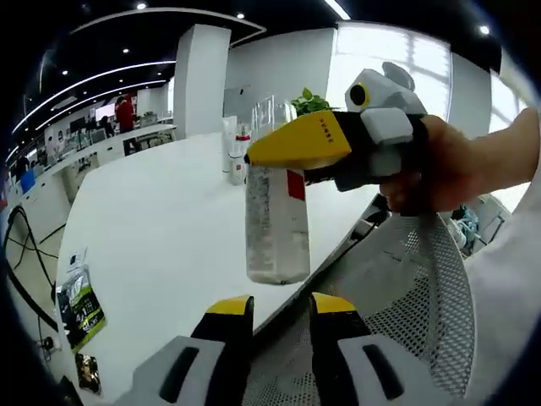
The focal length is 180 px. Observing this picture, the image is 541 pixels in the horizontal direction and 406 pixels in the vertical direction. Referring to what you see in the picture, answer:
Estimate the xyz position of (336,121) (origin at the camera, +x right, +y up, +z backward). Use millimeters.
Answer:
(29, 45, -76)

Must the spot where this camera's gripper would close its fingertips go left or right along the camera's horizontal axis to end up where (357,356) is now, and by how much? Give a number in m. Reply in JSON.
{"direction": "right", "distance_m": 0.032}

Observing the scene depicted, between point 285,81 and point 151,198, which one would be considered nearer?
point 151,198

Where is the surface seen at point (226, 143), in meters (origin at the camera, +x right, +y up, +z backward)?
(-0.140, 0.188, -0.439)

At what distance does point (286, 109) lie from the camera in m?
0.104

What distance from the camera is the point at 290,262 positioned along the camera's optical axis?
8.0 cm

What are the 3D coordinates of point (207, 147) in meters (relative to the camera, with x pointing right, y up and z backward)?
(-0.362, 0.337, -0.818)

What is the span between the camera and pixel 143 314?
0.157m

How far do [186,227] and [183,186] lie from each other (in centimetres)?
19.3

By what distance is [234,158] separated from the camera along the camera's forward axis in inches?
18.17

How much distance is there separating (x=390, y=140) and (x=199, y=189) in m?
0.462

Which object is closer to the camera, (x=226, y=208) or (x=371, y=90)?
(x=371, y=90)

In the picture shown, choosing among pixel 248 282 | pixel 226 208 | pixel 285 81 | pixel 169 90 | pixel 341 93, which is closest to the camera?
pixel 248 282

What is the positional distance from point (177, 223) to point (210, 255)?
0.120 meters

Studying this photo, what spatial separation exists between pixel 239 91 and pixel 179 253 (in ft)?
11.991

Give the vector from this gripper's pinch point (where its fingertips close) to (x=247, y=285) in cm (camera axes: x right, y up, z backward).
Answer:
(-4.1, -4.9, -10.6)

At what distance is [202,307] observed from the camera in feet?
0.627

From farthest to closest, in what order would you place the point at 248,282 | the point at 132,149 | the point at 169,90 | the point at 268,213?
1. the point at 169,90
2. the point at 132,149
3. the point at 248,282
4. the point at 268,213

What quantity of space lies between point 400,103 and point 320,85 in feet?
8.889

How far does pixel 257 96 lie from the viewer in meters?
2.739

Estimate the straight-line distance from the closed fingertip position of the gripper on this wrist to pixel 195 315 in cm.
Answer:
13.8

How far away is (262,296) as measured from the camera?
219 mm

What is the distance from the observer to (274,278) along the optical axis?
77mm

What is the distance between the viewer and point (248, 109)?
2965mm

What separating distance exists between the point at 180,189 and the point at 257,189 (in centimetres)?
44.3

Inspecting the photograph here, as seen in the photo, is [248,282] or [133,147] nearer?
[248,282]

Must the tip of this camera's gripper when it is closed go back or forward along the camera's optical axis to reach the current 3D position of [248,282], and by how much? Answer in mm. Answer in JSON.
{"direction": "forward", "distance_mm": 111}
